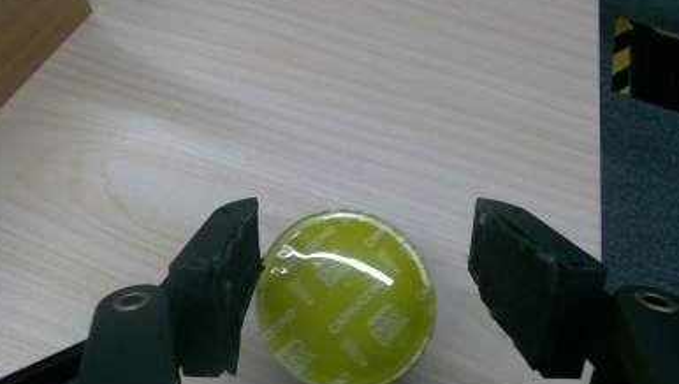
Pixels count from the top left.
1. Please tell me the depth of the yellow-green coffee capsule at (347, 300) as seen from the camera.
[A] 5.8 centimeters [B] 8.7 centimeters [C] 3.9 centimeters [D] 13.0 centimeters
B
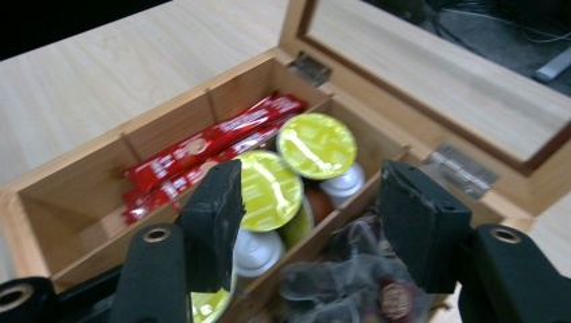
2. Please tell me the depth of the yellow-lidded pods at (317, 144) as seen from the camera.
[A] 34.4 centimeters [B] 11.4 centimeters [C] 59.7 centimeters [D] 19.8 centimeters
D
